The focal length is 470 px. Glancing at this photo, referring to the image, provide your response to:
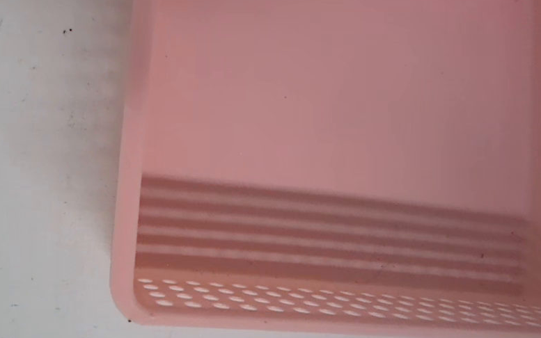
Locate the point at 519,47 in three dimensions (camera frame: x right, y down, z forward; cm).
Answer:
(17.9, -8.8, 42.5)

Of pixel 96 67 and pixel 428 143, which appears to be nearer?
pixel 96 67

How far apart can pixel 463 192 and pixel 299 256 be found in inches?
5.40

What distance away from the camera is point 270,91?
1.084 feet

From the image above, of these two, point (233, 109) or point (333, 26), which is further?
point (333, 26)

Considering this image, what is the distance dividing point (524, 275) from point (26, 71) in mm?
384

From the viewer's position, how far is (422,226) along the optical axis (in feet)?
1.25

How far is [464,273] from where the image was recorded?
394 millimetres

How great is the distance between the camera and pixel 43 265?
0.26m

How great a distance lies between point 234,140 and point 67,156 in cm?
11.0

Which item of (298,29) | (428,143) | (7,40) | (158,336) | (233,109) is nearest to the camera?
(7,40)

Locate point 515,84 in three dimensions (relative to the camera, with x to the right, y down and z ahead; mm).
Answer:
(175, -61, 422)

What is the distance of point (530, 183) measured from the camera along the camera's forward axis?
0.42 m

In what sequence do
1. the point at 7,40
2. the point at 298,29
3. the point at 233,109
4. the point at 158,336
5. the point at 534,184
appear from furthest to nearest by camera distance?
1. the point at 534,184
2. the point at 298,29
3. the point at 233,109
4. the point at 158,336
5. the point at 7,40

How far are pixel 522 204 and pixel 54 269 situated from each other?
0.35 metres

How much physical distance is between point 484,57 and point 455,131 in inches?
2.35

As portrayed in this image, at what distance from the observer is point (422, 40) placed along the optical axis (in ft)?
1.27

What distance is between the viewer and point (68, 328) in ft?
0.87

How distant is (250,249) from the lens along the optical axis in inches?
12.55

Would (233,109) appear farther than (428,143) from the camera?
No

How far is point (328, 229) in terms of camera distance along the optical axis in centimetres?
34.5

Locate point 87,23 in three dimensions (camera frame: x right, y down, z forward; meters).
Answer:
(-0.115, -0.087, 0.277)

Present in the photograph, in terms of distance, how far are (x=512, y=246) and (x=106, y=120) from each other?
1.027 feet
